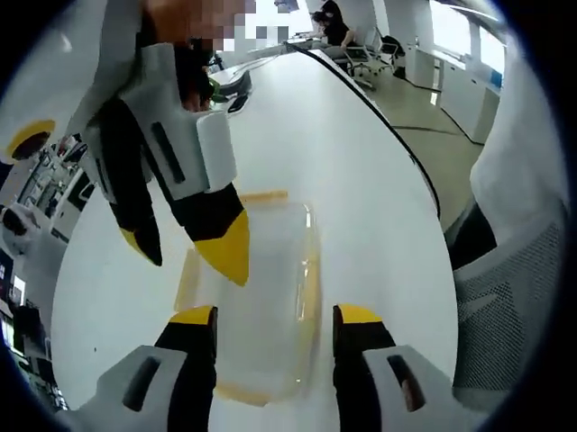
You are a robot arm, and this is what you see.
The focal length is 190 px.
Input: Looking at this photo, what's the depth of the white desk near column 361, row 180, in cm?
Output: 26.1 cm
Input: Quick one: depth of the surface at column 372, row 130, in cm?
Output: 32.1 cm
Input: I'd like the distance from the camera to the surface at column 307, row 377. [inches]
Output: 5.6 in
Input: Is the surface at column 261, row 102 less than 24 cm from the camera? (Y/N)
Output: N
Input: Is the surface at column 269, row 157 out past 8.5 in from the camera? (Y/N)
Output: Y
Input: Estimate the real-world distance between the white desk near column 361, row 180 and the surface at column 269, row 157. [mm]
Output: 167 mm
